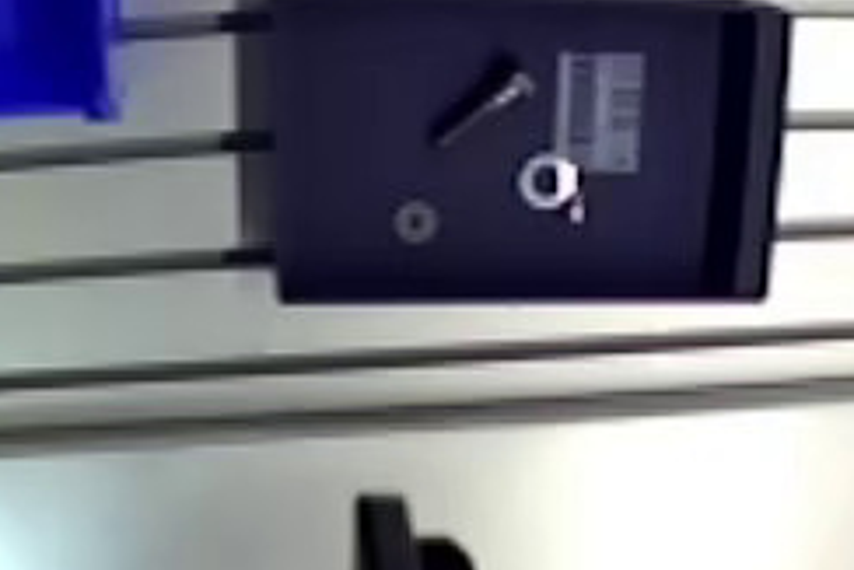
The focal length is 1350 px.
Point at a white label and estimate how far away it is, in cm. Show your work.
Location: (600, 78)
Opposite edges: (600, 54), (600, 173)
Size in pixels = 173 - 54 = 119 px
Actual size ≈ 5.0 cm
Depth = focal length * actual size / size in pixels = 1350 * 5.0 / 119 = 56.7 cm
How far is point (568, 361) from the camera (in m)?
0.588
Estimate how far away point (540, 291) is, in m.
0.559
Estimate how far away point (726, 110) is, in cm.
53.0
